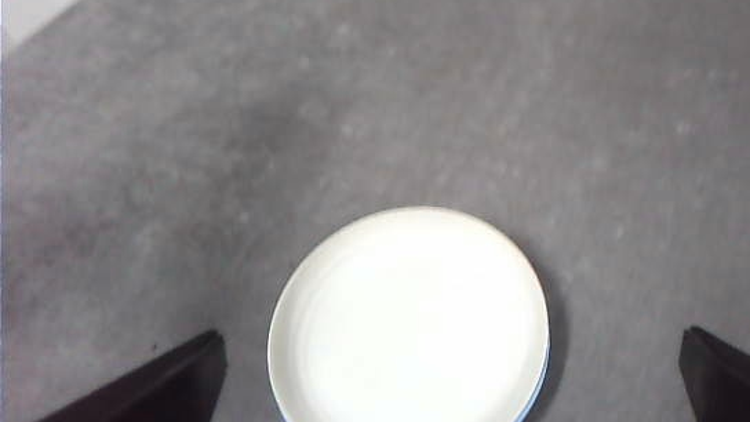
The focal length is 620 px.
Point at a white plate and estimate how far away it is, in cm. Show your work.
Position in the image: (408, 345)
Edge pixels: (268, 345), (548, 345)
Size in the image = 548 - 268 = 280 px
True size ≈ 20.6 cm
Distance from the camera = focal length · true size / size in the image = 620 · 20.6 / 280 = 45.6 cm
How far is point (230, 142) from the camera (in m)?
0.640
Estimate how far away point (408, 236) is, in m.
0.511
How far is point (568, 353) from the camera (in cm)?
45.3
